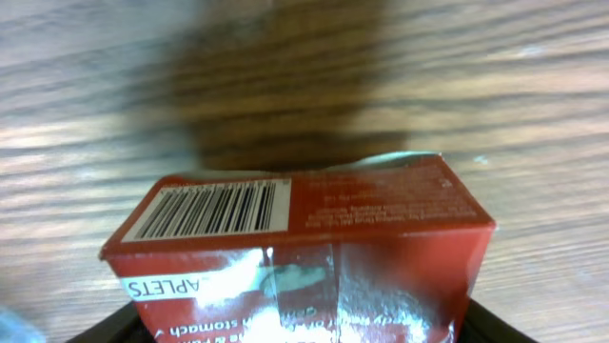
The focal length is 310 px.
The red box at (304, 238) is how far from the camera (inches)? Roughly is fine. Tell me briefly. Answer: 2 inches, roughly.
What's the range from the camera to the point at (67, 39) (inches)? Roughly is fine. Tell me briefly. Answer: Somewhere near 3 inches.
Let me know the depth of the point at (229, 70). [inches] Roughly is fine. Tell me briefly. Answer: 3 inches, roughly.
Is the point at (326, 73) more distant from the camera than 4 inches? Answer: no
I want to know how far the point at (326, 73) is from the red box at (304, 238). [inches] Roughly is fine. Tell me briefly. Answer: Close to 2 inches.
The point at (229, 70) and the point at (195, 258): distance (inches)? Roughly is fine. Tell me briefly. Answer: roughly 2 inches
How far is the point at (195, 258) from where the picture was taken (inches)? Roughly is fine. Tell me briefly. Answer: 2 inches.
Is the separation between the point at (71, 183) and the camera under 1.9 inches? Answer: no
